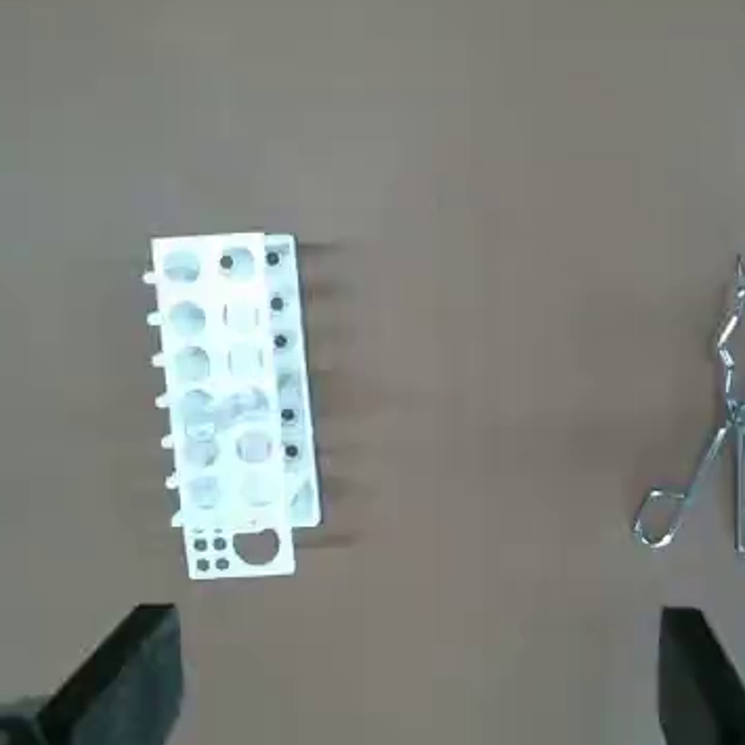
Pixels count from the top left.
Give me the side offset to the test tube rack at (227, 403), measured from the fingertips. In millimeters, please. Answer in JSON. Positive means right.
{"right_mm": -151}
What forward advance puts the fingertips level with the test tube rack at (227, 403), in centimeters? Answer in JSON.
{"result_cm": 35.7}
